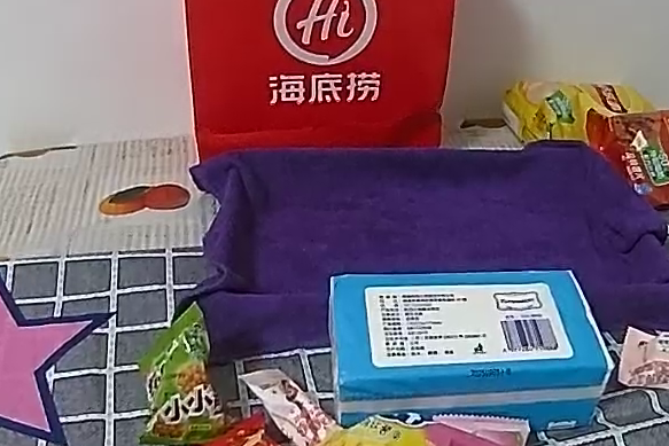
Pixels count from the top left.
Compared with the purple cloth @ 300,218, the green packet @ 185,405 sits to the left in the photo.
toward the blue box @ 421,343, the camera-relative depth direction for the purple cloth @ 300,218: closer
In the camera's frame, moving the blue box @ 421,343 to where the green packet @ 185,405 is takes 129mm to the left, 33mm down and 22mm back.
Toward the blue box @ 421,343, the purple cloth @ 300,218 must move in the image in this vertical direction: down.
